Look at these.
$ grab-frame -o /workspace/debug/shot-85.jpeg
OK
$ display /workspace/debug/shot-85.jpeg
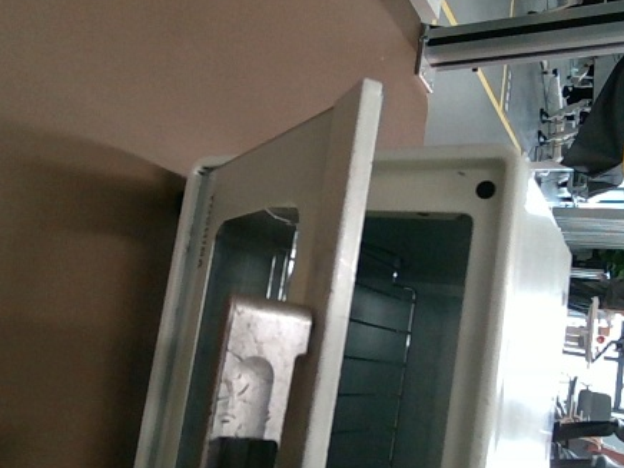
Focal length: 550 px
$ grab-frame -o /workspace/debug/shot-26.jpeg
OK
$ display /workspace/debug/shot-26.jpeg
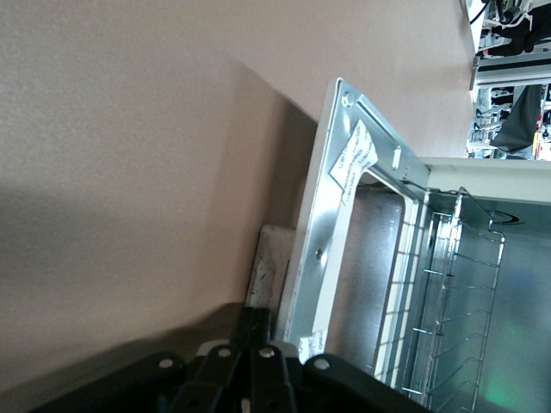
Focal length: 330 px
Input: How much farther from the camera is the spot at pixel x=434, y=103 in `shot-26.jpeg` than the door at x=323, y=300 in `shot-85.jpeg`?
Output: 26.5 centimeters
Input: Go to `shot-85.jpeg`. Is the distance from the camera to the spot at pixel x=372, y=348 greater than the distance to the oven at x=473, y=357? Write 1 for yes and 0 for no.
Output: 1
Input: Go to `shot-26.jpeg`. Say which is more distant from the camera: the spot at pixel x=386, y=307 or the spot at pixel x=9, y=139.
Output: the spot at pixel x=386, y=307
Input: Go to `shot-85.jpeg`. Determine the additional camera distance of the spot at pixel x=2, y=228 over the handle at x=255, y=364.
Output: 10.1 centimeters
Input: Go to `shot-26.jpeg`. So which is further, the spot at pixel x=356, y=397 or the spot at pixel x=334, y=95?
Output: the spot at pixel x=334, y=95
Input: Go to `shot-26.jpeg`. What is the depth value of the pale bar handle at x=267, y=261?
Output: 16.4 centimeters
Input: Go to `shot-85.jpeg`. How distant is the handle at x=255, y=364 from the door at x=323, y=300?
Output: 2.9 centimeters
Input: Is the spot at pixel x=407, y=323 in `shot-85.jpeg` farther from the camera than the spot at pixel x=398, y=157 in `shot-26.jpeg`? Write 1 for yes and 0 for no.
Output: 1
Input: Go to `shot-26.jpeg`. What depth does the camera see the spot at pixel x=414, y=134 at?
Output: 37.2 centimeters
